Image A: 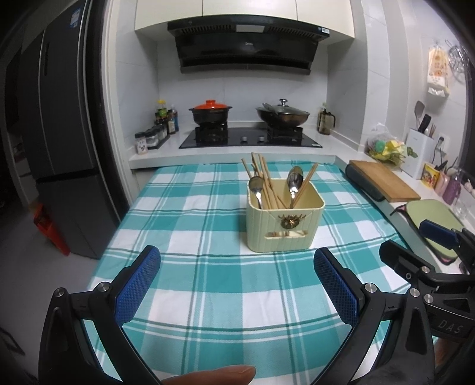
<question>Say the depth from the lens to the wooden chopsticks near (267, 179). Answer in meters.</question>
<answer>0.428 meters.</answer>
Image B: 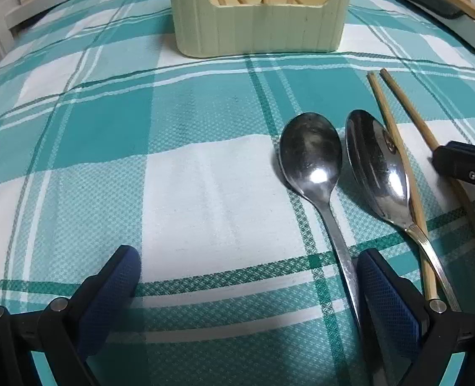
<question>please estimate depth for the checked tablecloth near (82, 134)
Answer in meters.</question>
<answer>0.157 meters or so.</answer>
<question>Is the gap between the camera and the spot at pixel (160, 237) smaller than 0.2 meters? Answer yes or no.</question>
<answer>Yes</answer>
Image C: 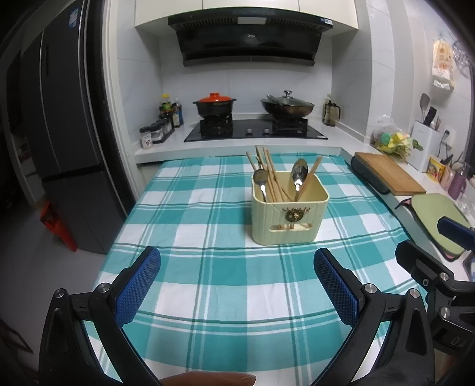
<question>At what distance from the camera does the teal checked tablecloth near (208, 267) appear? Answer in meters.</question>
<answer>Around 0.369 meters.</answer>
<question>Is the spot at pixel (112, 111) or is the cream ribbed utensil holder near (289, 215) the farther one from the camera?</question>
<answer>Probably the spot at pixel (112, 111).</answer>
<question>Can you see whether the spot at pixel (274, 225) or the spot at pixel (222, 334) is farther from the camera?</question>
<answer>The spot at pixel (274, 225) is farther.</answer>
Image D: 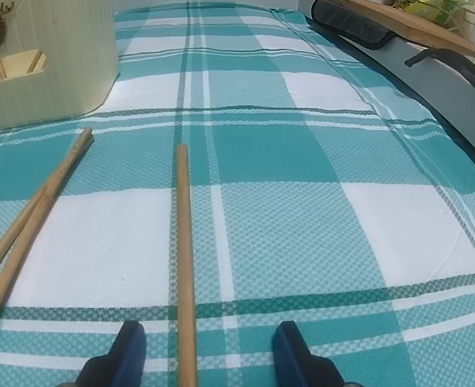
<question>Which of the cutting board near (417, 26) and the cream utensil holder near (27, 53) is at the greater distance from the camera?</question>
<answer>The cutting board, I'd say.</answer>
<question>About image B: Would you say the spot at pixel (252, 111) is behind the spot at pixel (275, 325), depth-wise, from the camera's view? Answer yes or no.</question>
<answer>Yes</answer>
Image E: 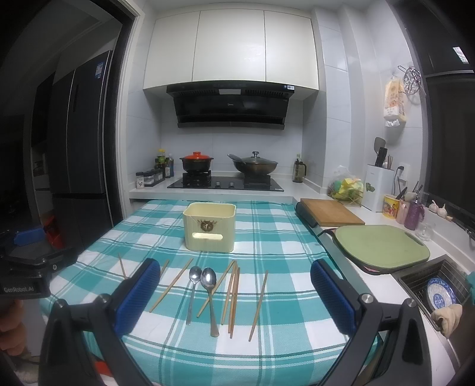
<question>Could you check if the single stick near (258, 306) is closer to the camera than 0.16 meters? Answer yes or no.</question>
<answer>No</answer>
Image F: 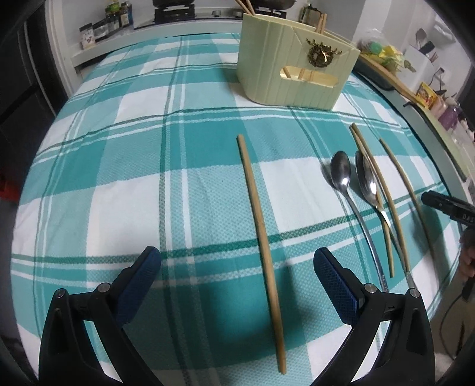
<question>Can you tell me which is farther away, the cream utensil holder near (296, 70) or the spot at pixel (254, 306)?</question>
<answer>The cream utensil holder near (296, 70).</answer>
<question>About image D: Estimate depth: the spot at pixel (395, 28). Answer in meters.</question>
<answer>Roughly 0.331 meters.</answer>
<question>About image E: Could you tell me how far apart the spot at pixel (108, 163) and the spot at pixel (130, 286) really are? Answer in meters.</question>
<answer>About 1.154 meters.</answer>
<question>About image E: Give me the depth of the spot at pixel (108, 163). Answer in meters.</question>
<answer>Roughly 0.916 meters.</answer>
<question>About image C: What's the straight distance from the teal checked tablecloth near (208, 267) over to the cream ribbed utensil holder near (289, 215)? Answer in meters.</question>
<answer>About 0.202 meters.</answer>
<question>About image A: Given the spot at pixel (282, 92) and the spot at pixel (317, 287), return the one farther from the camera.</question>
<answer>The spot at pixel (282, 92) is deeper.</answer>
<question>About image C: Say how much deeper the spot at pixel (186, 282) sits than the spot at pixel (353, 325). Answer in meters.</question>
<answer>It's 0.283 meters deeper.</answer>
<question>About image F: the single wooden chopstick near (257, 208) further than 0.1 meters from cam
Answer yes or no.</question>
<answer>Yes</answer>
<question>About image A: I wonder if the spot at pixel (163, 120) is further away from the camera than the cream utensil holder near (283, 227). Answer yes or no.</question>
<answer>Yes</answer>
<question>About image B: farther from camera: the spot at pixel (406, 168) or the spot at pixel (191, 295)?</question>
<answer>My answer is the spot at pixel (406, 168).</answer>
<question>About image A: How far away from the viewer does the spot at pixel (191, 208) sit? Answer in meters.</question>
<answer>Close to 0.551 meters.</answer>
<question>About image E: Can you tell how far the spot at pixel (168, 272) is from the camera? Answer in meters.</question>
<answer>The spot at pixel (168, 272) sits about 0.459 meters away.</answer>
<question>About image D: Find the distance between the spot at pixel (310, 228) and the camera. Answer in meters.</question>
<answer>Maybe 0.165 meters.</answer>
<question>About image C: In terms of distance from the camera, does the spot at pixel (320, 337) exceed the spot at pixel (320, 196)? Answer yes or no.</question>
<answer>No</answer>
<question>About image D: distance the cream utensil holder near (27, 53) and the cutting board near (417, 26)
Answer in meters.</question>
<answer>It comes to 0.416 meters.</answer>
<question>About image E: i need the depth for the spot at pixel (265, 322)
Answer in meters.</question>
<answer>Roughly 0.318 meters from the viewpoint.</answer>
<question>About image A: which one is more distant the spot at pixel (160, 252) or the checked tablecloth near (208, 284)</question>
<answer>My answer is the spot at pixel (160, 252).</answer>
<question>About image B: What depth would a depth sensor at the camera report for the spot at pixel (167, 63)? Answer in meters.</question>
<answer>It's roughly 0.198 meters from the lens.</answer>
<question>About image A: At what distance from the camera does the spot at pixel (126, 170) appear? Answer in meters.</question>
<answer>Around 0.772 meters.</answer>
